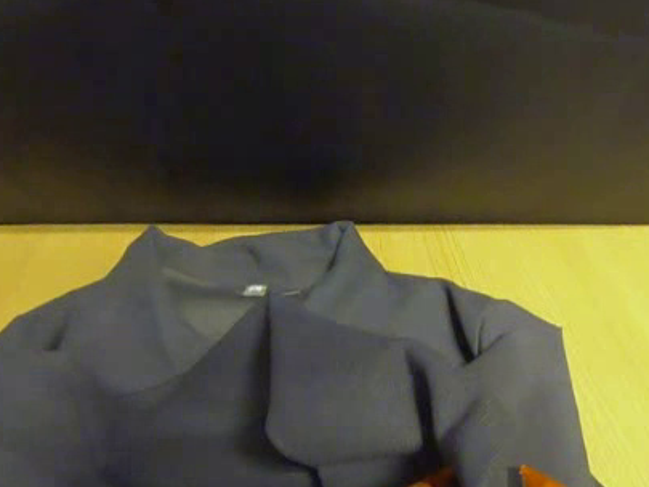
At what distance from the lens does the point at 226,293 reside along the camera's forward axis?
1.226 feet

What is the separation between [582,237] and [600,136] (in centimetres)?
14.2

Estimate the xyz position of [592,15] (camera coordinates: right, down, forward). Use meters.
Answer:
(0.145, -0.155, 0.242)

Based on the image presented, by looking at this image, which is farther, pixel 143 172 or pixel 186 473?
pixel 143 172

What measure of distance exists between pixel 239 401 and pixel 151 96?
21.1cm

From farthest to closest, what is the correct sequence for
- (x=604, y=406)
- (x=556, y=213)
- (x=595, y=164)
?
(x=556, y=213) → (x=595, y=164) → (x=604, y=406)

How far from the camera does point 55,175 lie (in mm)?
360

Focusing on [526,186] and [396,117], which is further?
[526,186]

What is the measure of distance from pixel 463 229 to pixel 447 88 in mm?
173

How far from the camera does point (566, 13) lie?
0.802 feet

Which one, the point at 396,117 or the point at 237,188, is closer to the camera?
the point at 396,117

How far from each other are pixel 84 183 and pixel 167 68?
0.456 ft

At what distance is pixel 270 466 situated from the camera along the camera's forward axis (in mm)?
237

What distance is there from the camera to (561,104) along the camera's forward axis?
305mm

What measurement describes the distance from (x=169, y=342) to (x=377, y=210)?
0.197 metres

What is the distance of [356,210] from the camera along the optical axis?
0.410 metres

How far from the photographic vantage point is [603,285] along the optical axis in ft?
1.254

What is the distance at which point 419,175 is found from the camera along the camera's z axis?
373 mm

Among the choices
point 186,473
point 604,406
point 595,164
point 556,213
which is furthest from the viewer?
point 556,213

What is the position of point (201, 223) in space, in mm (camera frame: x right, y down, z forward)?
(-104, -18, 419)

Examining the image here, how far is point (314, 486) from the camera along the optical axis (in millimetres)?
224

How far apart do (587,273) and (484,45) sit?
0.246m

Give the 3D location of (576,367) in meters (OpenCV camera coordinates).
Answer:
(0.170, 0.100, 0.315)
